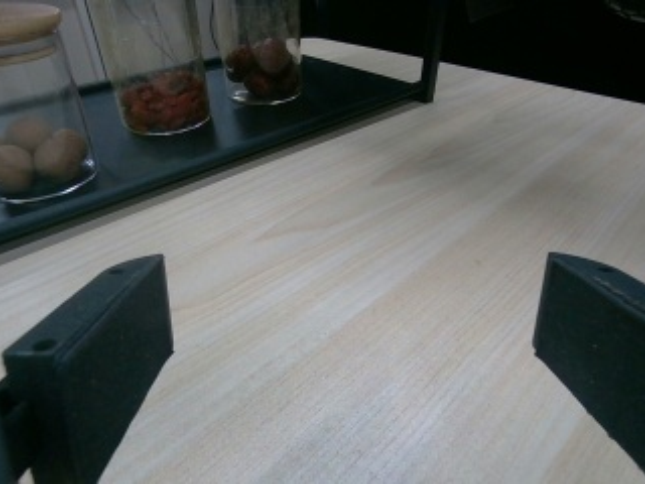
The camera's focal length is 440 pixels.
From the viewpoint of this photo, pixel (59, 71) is 21.9 cm away.
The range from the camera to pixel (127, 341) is 8.0 cm.
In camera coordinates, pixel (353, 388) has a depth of 15.0 cm.
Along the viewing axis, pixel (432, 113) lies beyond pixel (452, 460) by 23.1 cm.
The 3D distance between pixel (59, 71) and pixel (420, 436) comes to 23.5 cm.
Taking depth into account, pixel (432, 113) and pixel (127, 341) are 33.2 cm apart.
